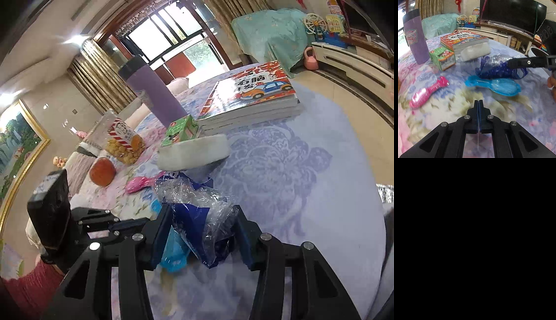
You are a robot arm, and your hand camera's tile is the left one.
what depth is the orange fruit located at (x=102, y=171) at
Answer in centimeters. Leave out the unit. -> 38.7
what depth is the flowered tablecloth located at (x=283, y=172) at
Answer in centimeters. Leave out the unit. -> 13.5
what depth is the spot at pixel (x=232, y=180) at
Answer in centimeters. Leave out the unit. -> 16.8
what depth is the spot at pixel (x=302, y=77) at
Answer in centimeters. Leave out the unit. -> 102.0
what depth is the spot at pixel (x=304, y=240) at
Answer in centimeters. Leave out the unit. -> 8.6
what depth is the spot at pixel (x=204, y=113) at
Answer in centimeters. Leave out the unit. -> 25.8
